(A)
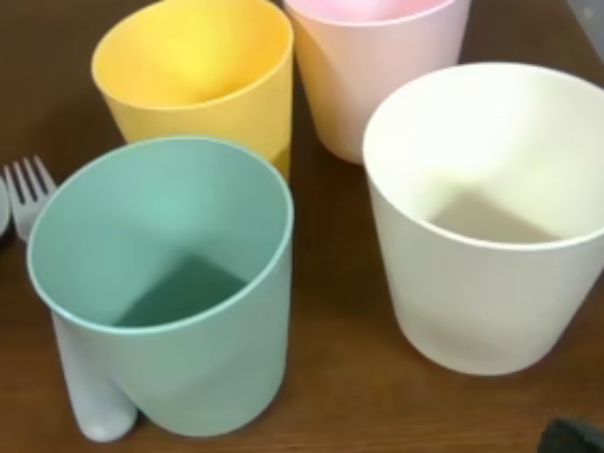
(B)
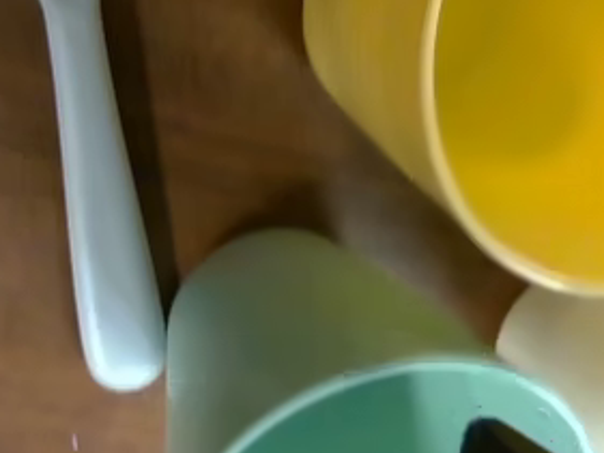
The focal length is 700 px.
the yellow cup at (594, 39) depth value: 14.9 centimeters.
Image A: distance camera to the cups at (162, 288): 25.9 centimeters.
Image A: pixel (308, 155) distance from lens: 33.4 centimeters.
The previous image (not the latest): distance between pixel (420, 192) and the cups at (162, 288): 10.0 centimeters.
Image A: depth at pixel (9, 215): 31.5 centimeters.
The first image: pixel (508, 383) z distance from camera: 25.0 centimeters.
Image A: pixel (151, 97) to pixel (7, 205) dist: 9.4 centimeters.
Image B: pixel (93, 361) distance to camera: 18.0 centimeters.
